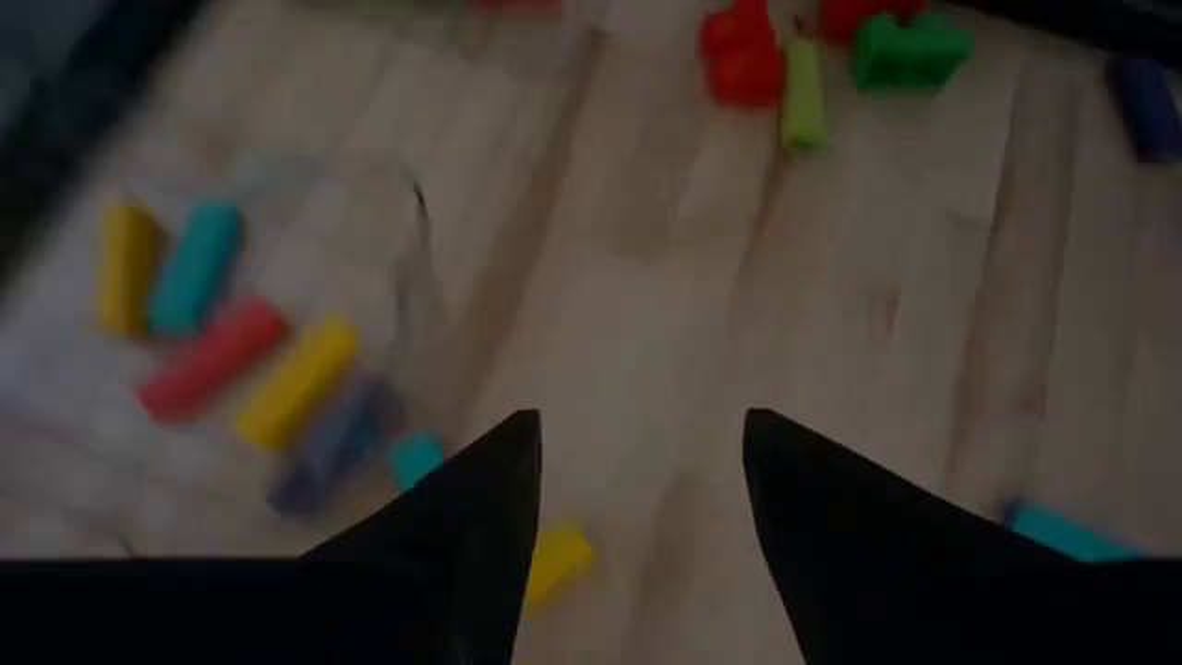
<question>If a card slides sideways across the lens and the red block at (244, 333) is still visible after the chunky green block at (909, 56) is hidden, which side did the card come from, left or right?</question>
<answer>Right</answer>
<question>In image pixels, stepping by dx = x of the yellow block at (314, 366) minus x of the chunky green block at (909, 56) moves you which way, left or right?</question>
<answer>Left</answer>
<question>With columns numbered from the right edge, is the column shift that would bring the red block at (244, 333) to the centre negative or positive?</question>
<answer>Negative</answer>
